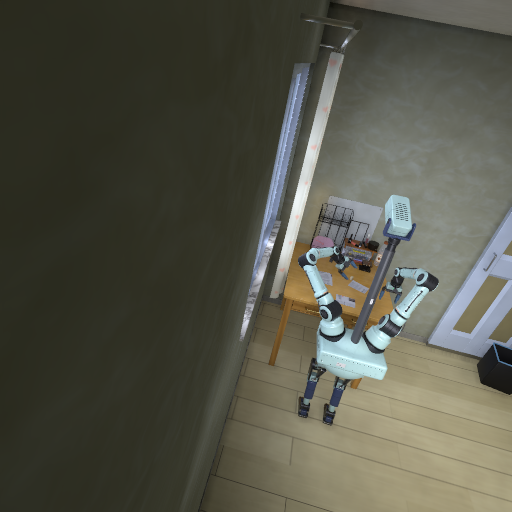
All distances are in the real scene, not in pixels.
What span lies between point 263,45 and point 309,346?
9.298 ft

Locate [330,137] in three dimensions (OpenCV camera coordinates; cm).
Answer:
(58.0, -92.3, 257.8)

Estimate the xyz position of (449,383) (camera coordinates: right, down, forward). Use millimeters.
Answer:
(1733, 1142, 2964)

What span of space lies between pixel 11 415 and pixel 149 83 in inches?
7.99

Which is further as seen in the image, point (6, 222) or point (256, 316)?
point (256, 316)

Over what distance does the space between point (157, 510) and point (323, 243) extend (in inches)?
99.38

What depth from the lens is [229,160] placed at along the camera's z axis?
48.5 centimetres

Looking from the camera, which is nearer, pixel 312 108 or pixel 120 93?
pixel 120 93

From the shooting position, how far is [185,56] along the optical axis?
0.255 meters

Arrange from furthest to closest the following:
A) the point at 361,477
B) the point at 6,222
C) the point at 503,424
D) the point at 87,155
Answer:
the point at 503,424
the point at 361,477
the point at 87,155
the point at 6,222

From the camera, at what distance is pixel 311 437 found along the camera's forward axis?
7.630ft

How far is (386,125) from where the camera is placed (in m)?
2.460

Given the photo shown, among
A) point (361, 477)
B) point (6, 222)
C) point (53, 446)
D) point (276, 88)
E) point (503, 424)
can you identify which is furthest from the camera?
point (503, 424)

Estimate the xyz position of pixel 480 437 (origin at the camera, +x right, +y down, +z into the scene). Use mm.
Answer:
(1732, 1401, 2554)

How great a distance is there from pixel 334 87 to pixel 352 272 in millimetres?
1445

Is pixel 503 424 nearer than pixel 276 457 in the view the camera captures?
No

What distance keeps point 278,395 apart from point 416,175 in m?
2.026

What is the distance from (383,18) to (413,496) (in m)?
3.086

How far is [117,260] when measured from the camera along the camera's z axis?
0.752 ft

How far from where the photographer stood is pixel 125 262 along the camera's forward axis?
9.52 inches

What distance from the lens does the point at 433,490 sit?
2163mm

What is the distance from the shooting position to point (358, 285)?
2.628 metres

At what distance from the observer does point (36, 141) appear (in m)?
0.137
